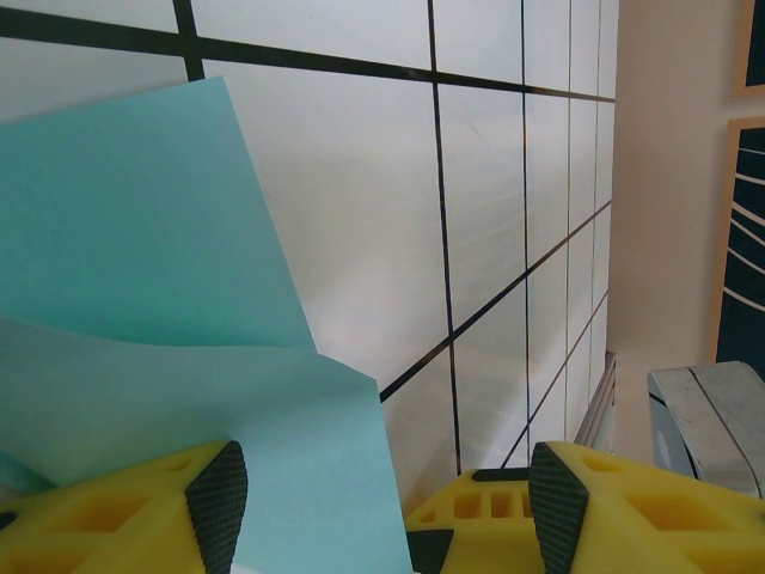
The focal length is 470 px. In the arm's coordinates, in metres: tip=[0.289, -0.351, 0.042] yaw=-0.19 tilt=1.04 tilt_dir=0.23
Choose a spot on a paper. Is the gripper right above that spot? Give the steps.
Paper: at (139, 236)
Where the gripper would land: (331, 445)
Offset right in the picture ≈ -0.030 m
Offset up in the picture ≈ 0.044 m
Picture right, in the arm's axes = (cos(yaw), sin(yaw)) = (cos(-0.19), sin(-0.19)) = (0.982, -0.189)
Picture up, in the arm's axes = (-sin(yaw), cos(yaw)) = (0.189, 0.982)
Move = offset right · picture right + offset up · picture up = -0.030 · (0.982, -0.189) + 0.044 · (0.189, 0.982) = (-0.021, 0.049) m
Target = tip + move = (0.289, -0.351) + (-0.021, 0.049) = (0.268, -0.302) m
Length of the move = √((-0.021)² + 0.049²) = 0.053 m
Lined up (within 0.02 m)? 0.053 ≥ 0.02, so no
